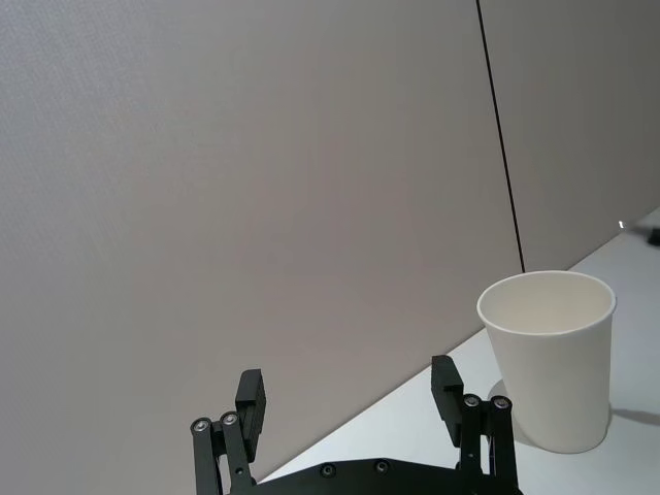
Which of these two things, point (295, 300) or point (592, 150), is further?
point (592, 150)

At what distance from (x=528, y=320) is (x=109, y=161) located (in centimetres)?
33.9

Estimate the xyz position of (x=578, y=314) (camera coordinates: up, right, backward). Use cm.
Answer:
(-5.4, 18.3, -29.9)

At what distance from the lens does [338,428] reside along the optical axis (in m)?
0.390

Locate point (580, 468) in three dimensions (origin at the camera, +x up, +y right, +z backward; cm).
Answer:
(-15.9, 17.4, -28.1)

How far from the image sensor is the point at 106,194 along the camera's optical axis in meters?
0.277

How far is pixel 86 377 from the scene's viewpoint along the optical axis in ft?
0.927

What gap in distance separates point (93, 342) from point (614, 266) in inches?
22.69

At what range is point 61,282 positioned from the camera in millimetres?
269

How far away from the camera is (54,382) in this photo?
0.273 meters

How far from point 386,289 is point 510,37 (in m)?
0.306

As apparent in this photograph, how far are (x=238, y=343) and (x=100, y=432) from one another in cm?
11.4

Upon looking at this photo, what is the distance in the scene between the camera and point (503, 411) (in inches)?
5.71

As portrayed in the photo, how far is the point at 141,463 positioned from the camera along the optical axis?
0.306 m

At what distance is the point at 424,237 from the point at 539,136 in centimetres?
20.5

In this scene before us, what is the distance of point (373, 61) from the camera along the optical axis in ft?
1.195

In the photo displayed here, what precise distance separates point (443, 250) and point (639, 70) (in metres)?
0.408

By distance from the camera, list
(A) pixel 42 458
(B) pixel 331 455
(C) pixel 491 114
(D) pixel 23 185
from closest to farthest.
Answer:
1. (D) pixel 23 185
2. (A) pixel 42 458
3. (B) pixel 331 455
4. (C) pixel 491 114

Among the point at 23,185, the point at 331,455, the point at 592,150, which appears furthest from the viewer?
the point at 592,150

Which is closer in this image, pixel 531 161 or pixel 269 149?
pixel 269 149

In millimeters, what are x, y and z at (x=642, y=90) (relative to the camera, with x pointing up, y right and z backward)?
(211, 435, -562)

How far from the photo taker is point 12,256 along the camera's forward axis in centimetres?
25.5

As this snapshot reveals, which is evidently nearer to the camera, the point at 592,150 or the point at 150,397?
the point at 150,397
